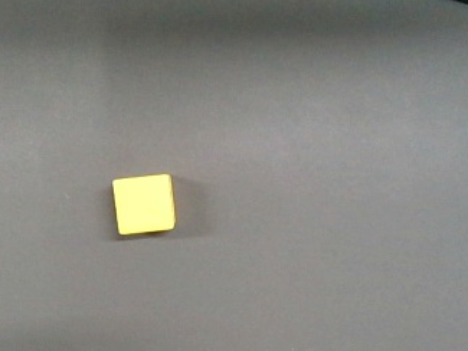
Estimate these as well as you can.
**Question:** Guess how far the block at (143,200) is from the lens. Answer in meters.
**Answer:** 0.504 meters

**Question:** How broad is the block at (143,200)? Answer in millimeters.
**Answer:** 52 millimeters

